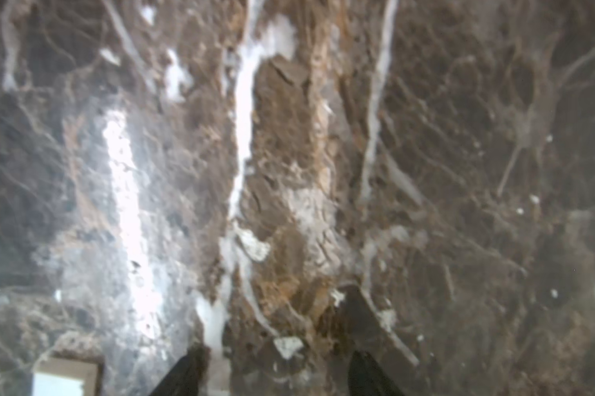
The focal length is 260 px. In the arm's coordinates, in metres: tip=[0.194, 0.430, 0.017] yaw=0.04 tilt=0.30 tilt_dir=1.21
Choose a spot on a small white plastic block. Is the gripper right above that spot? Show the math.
Small white plastic block: at (64, 385)
Where the gripper would land: (276, 358)
Gap right in the picture ≈ -0.076 m
Gap up in the picture ≈ -0.006 m
Picture right, in the arm's axes = (cos(yaw), sin(yaw)) = (cos(0.04), sin(0.04)) = (0.999, 0.040)
Picture up, in the arm's axes = (-sin(yaw), cos(yaw)) = (-0.040, 0.999)
Move = gap right × picture right + gap up × picture up = -0.076 × (0.999, 0.040) + (-0.006) × (-0.040, 0.999) = (-0.076, -0.009) m
Goal = tip + move = (0.194, 0.430) + (-0.076, -0.009) = (0.118, 0.421) m
Distance to move = √((-0.076)² + (-0.009)²) = 0.077 m
Lined up (within 0.02 m)? 0.077 ≥ 0.02, so no
